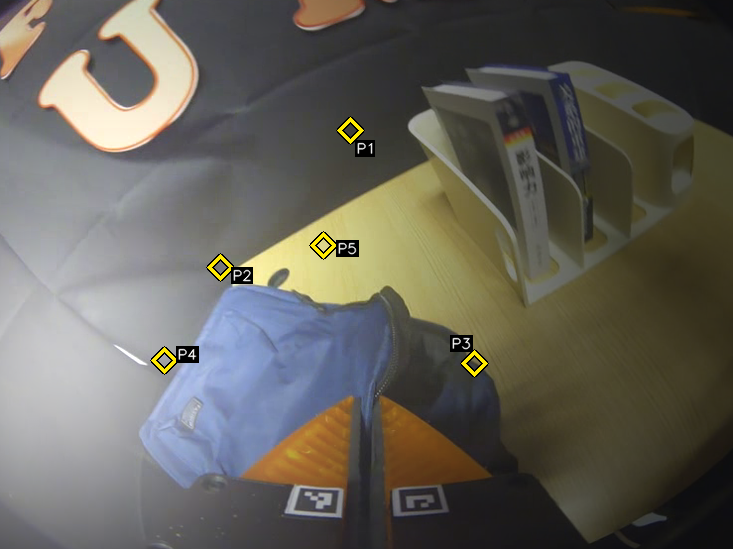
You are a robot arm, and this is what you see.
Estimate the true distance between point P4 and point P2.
approx. 35.8 centimeters
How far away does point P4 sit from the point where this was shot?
approx. 73.2 centimeters
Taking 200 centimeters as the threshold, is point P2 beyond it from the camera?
nope
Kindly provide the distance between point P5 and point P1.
approx. 27.1 centimeters
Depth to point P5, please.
approx. 64.8 centimeters
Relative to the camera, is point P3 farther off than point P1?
nope
